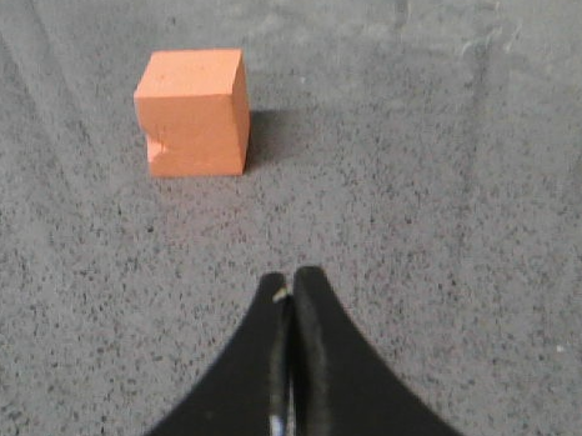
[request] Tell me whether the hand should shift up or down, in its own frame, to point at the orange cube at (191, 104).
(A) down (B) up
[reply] A
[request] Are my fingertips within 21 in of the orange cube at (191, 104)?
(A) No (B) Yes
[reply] B
